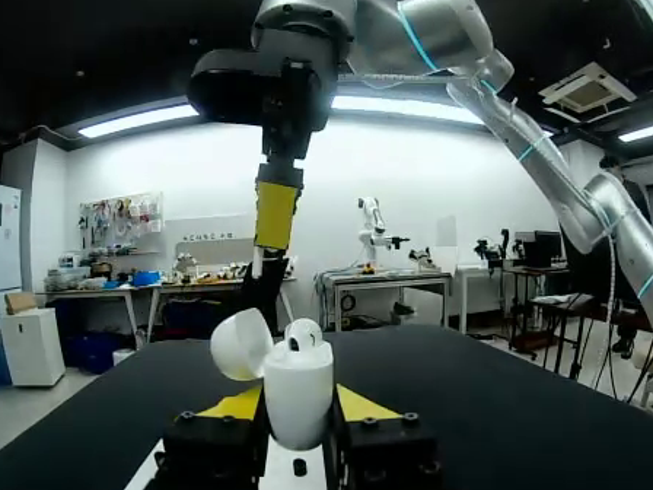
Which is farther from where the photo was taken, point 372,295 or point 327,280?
point 372,295

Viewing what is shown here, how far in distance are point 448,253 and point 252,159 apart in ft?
7.132

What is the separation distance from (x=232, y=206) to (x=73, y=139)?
7.945ft

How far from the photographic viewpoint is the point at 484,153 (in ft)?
11.552

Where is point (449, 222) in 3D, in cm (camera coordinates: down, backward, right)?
(-24.9, -299.4, 126.8)

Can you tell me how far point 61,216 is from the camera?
2.723 meters

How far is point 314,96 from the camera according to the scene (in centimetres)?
20.0

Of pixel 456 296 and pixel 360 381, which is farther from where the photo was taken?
pixel 456 296

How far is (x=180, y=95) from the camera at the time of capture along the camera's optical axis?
261.2 cm

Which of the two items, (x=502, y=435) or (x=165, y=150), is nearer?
(x=502, y=435)

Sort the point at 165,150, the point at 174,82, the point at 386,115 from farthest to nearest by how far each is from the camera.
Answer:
1. the point at 386,115
2. the point at 165,150
3. the point at 174,82

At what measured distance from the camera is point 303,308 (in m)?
3.030

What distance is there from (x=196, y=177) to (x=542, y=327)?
4090 mm

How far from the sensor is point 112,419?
25.4 centimetres

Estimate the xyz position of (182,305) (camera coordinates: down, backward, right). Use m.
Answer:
(0.486, -2.307, -1.181)

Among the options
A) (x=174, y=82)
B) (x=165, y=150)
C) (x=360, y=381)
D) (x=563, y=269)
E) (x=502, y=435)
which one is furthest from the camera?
(x=165, y=150)

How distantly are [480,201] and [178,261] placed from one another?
349.3cm

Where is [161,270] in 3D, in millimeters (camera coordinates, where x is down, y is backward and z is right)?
(242, -2883, -1724)

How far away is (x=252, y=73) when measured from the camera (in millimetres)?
185

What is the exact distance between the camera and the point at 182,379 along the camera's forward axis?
0.401 metres

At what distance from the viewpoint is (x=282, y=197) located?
17.5cm

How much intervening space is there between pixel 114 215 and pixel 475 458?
368.6 centimetres

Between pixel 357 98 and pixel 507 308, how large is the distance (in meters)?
2.911
